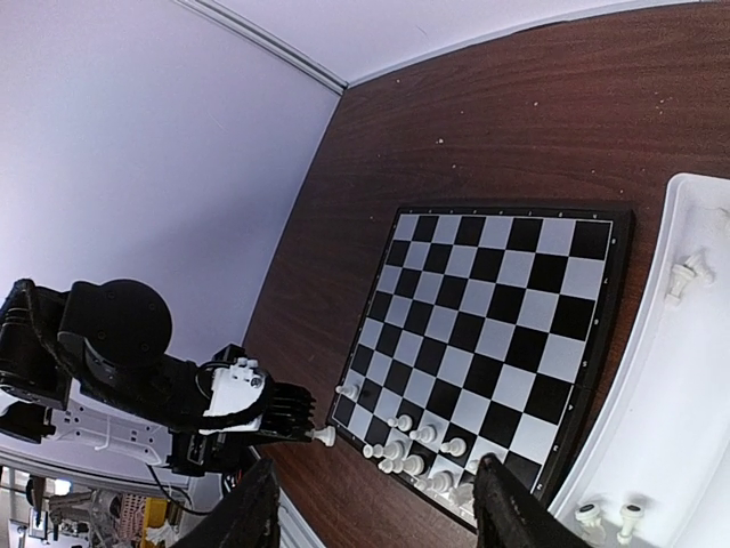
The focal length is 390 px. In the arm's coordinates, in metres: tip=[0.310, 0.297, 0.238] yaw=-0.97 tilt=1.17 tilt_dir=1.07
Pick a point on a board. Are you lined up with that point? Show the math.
Board: at (483, 336)
Where the gripper would land if lowered vertically: (594, 457)
Offset right in the image ≈ -0.082 m
Offset up in the image ≈ 0.118 m
Image right, in the arm's axes = (cos(yaw), sin(yaw)) = (cos(-0.97), sin(-0.97)) = (0.565, -0.825)
Image up, in the arm's axes = (-sin(yaw), cos(yaw)) = (0.825, 0.565)
Move = offset right × image right + offset up × image up = -0.082 × (0.565, -0.825) + 0.118 × (0.825, 0.565) = (0.051, 0.134) m
New position = tip + move = (0.310, 0.297) + (0.051, 0.134) = (0.361, 0.431) m
Distance to move = √(0.051² + 0.134²) = 0.143 m
Lined up (within 0.02 m)? 0.143 ≥ 0.02, so no
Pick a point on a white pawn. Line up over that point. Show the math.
White pawn: at (424, 434)
Where the gripper would land if lowered vertically: (594, 457)
Offset right in the image ≈ -0.148 m
Offset up in the image ≈ 0.044 m
Image right, in the arm's axes = (cos(yaw), sin(yaw)) = (cos(-0.97), sin(-0.97)) = (0.565, -0.825)
Image up, in the arm's axes = (-sin(yaw), cos(yaw)) = (0.825, 0.565)
Move = offset right × image right + offset up × image up = -0.148 × (0.565, -0.825) + 0.044 × (0.825, 0.565) = (-0.047, 0.147) m
New position = tip + move = (0.310, 0.297) + (-0.047, 0.147) = (0.263, 0.444) m
Distance to move = √((-0.047)² + 0.147²) = 0.154 m
Lined up to begin with (within 0.02 m)? 0.154 ≥ 0.02, so no
